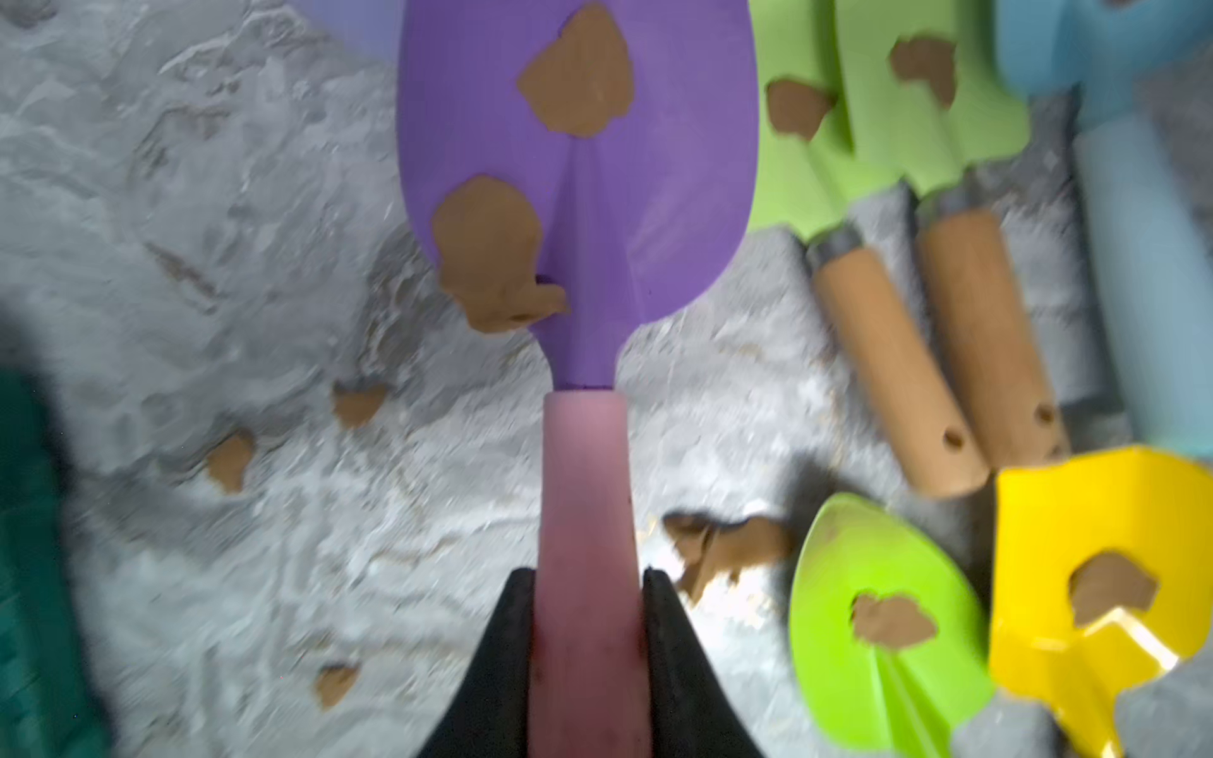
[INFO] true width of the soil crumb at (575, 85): 2 centimeters
